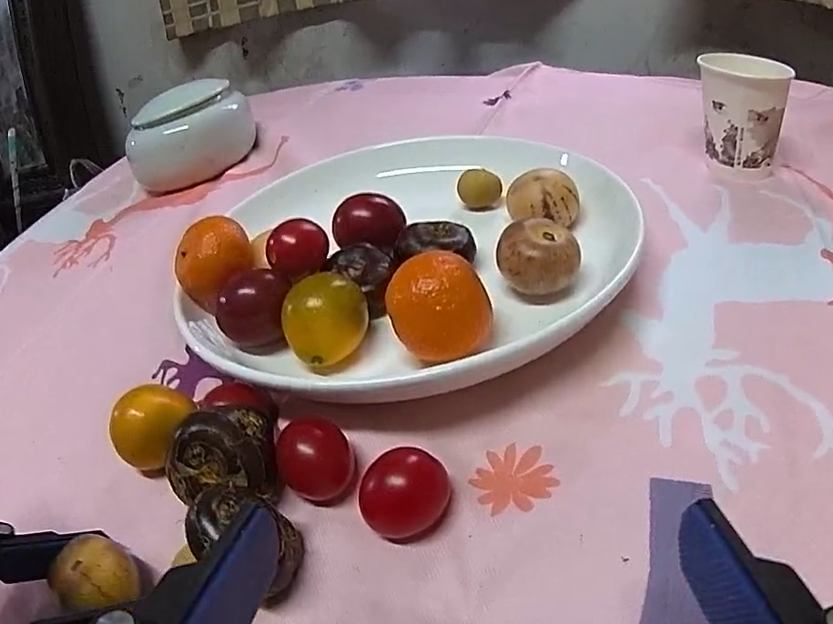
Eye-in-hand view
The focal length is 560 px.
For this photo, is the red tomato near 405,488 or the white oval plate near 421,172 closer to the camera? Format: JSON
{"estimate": "red tomato"}
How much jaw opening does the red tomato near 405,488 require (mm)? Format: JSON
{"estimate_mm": 29}
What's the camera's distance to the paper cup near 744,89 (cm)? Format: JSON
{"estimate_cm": 31.5}
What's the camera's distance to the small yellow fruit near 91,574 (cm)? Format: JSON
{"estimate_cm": 15.2}
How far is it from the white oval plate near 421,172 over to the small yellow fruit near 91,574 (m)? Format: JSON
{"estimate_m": 0.322}
